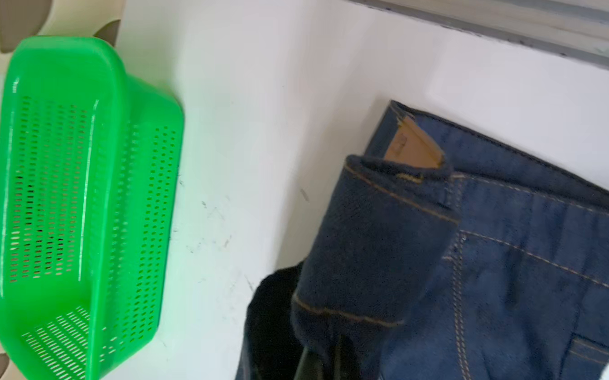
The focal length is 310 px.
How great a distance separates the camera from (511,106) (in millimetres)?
205

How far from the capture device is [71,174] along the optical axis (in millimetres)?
474

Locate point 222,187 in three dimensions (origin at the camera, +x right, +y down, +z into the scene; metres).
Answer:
(-0.091, -0.003, 0.355)

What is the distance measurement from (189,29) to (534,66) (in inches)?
14.33

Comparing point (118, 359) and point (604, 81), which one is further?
point (118, 359)

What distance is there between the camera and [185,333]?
1.286 ft

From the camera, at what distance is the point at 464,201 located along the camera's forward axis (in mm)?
216

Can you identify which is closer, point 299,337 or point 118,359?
point 299,337

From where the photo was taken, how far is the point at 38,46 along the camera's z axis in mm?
367

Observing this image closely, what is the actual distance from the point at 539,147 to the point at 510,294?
0.10m

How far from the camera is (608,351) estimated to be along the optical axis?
180mm

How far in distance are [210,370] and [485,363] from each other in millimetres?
297

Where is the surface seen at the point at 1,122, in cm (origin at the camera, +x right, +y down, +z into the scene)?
(-38.4, -8.1, 41.8)

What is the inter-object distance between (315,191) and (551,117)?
18.9cm

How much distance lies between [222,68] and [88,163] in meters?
0.28

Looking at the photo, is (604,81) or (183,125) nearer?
(604,81)

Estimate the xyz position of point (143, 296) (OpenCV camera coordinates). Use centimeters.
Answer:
(-18.5, 11.7, 37.4)

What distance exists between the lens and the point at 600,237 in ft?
0.58

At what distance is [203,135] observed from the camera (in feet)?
1.21

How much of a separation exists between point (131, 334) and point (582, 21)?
51.7cm

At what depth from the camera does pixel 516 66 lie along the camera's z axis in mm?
202

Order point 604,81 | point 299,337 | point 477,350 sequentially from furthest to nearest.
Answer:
point 477,350 → point 604,81 → point 299,337

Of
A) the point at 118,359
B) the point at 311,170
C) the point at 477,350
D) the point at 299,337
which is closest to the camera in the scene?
the point at 299,337
